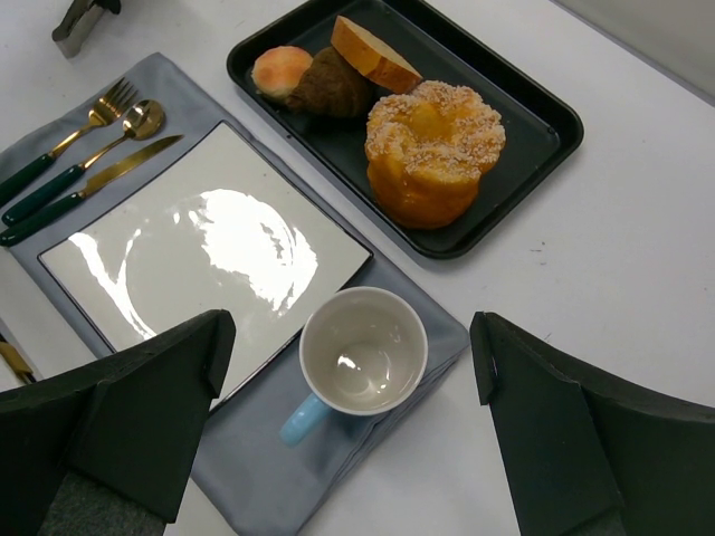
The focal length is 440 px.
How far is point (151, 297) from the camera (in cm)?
38.4
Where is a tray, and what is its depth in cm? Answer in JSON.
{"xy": [536, 101], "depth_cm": 47.9}
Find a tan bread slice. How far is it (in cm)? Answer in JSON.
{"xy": [374, 54], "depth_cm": 38.0}
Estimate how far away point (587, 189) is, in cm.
45.2
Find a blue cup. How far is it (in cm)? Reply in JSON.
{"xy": [363, 352], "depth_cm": 36.9}
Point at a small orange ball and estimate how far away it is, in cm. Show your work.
Position in the image: (280, 69)
Edge pixels: (263, 93), (294, 46)
Size in the image = √((294 − 263)² + (93 − 46)²) = 56 px
Physical size ≈ 6.2 cm
Distance = focal length × physical size ÷ size in the image = 440 × 6.2 ÷ 56 = 48.7 cm
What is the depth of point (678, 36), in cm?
50.2
